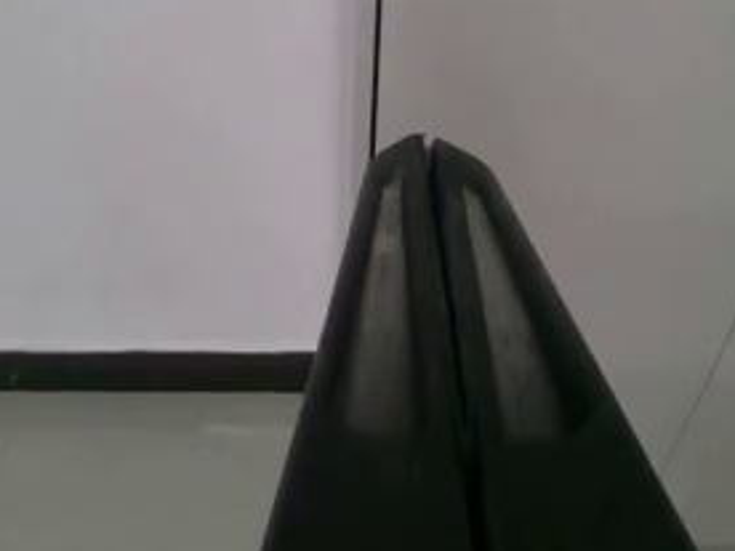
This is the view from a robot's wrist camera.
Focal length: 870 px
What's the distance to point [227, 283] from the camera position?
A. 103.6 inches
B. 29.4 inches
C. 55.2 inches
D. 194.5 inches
B
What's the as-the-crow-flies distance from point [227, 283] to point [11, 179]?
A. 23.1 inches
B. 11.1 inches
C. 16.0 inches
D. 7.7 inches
D
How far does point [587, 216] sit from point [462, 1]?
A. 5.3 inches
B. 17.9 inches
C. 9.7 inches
A
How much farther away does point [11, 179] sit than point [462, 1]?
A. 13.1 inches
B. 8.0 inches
A
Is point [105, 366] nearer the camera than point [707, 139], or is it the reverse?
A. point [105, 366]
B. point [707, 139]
B
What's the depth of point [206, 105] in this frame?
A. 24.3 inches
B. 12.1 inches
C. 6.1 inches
A
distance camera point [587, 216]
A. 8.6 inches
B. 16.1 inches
B
